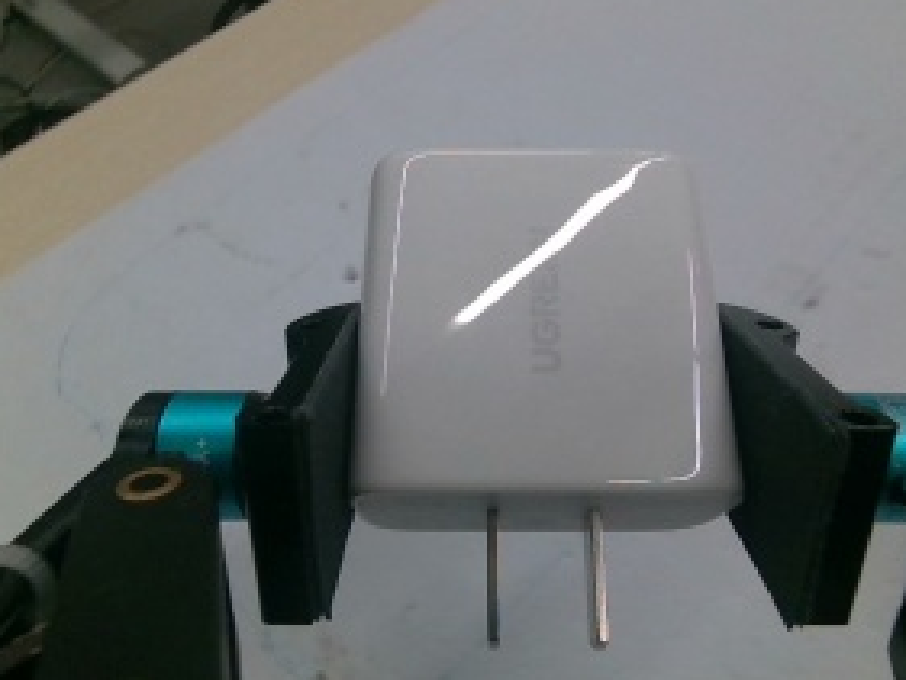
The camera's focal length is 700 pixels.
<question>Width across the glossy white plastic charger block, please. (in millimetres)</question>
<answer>about 49 mm</answer>
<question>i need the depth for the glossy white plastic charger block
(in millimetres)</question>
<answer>about 91 mm</answer>
